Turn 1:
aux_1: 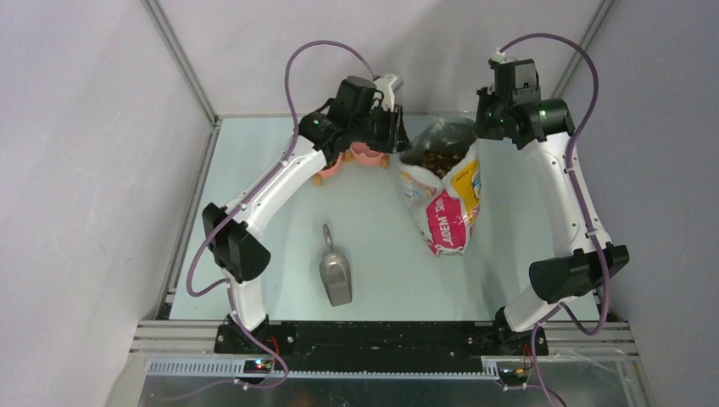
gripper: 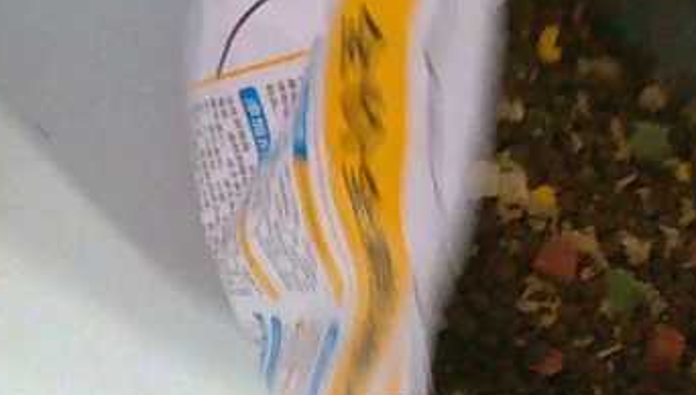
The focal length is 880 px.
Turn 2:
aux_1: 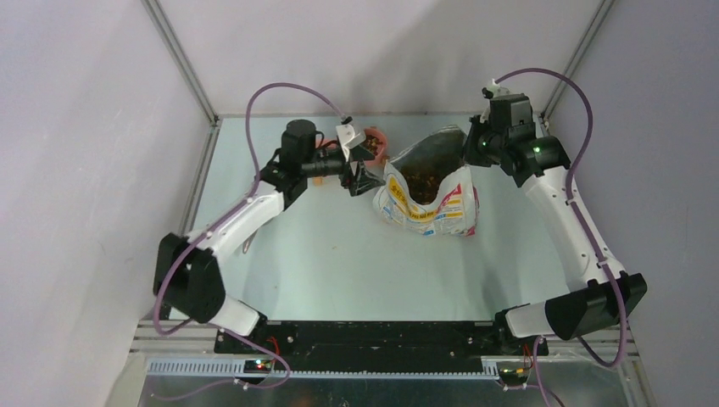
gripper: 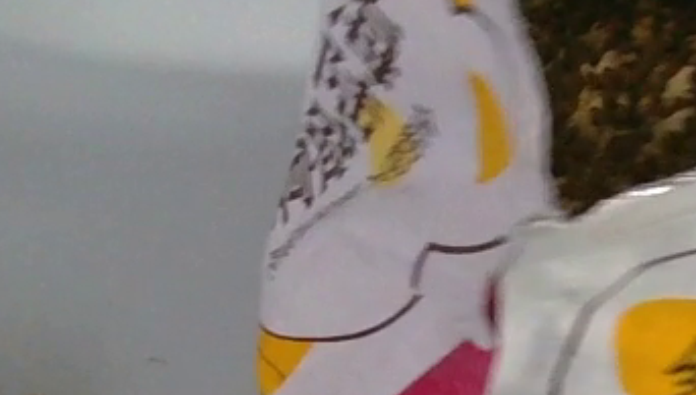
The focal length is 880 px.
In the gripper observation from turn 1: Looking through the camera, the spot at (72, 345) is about forty centimetres away.
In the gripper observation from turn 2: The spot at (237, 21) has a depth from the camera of fifty-eight centimetres.
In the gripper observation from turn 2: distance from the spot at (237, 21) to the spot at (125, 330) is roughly twenty-two centimetres
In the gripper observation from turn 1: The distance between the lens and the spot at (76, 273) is forty-one centimetres.
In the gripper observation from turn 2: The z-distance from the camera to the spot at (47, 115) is fifty-five centimetres.
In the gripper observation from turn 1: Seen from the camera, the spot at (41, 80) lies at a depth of forty-two centimetres.
